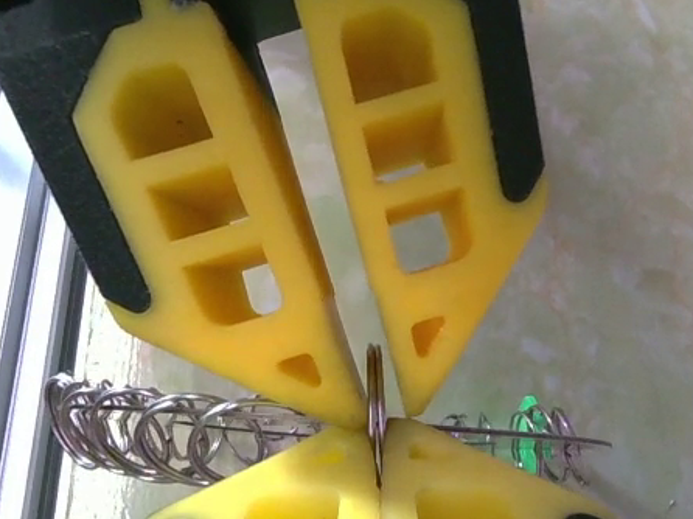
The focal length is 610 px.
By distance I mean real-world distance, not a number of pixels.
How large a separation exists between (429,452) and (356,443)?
0.010 metres

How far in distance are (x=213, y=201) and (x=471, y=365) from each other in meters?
0.184

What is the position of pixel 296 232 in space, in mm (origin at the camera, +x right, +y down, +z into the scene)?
(-6, -4, 78)

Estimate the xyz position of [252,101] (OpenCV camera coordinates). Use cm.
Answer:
(-1.3, -2.2, 8.2)

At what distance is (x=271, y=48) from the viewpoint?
29.2 cm

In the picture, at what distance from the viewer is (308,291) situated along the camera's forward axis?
0.263 ft

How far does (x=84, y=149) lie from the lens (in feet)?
0.241

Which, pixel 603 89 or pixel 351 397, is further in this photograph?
pixel 603 89

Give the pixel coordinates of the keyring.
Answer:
(376, 386)

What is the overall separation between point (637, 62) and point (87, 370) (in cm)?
29.6

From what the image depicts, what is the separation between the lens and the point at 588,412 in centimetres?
24.5

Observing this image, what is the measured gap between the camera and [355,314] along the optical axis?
0.829 ft

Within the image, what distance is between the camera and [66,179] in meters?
0.074

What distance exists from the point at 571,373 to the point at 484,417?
0.137ft

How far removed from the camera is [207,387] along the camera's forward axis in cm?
24.0

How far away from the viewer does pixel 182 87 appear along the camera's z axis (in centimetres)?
7.6

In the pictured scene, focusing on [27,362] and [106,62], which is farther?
[27,362]

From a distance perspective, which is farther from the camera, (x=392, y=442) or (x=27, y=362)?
(x=27, y=362)
